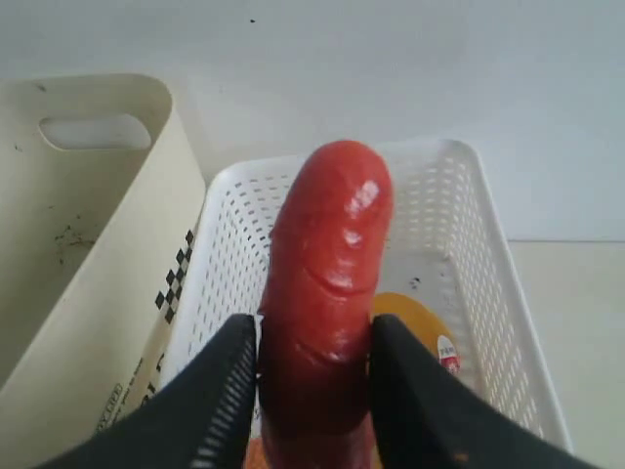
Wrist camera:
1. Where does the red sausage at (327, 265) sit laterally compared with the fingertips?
right 0.2 cm
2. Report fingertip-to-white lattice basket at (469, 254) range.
~16.8 cm
